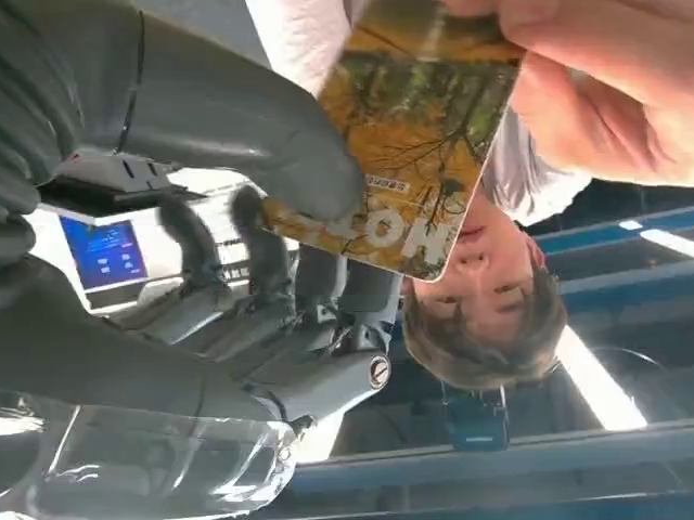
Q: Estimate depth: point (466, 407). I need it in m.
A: 2.17
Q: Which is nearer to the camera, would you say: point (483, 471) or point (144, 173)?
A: point (144, 173)
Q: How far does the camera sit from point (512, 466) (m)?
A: 2.45
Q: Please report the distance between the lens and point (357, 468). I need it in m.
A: 2.68
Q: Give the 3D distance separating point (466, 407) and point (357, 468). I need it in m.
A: 0.88
